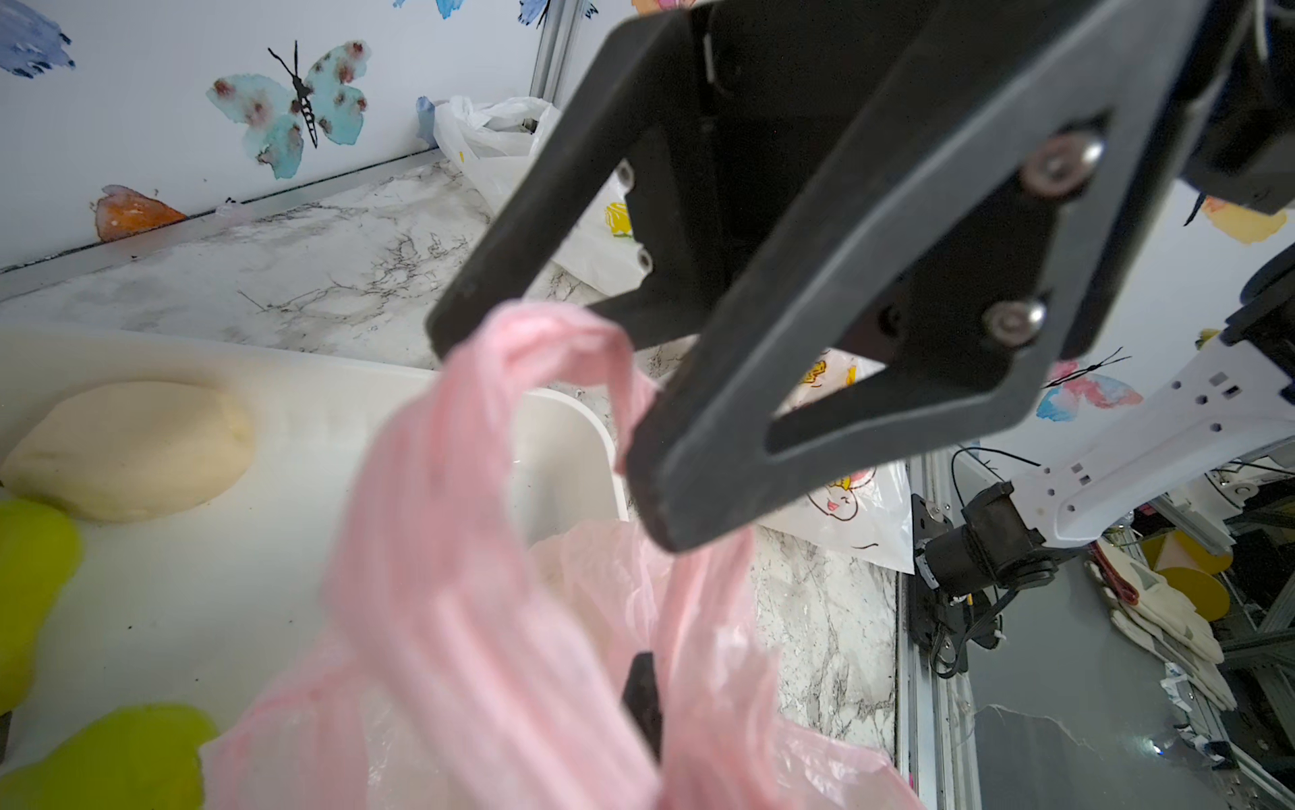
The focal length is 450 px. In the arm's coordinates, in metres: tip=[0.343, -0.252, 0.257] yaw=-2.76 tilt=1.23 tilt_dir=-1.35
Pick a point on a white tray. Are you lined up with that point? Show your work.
White tray: at (186, 611)
Where the gripper would land if lowered straight down: (476, 777)
Error right in the image ≈ -0.168 m
Error up in the image ≈ 0.061 m
Image right, in the arm's axes = (cos(yaw), sin(yaw)) = (cos(-2.76), sin(-2.76)) = (-0.928, -0.372)
Image up, in the arm's axes = (-sin(yaw), cos(yaw)) = (0.372, -0.928)
Move = error right * image right + error up * image up = -0.168 * (-0.928, -0.372) + 0.061 * (0.372, -0.928) = (0.179, 0.006) m
New position = tip + move = (0.343, -0.252) + (0.179, 0.006) = (0.522, -0.246) m
Length of the move = sqrt(0.179^2 + 0.006^2) = 0.179 m
Lined up (within 0.02 m)? 0.179 >= 0.02, so no
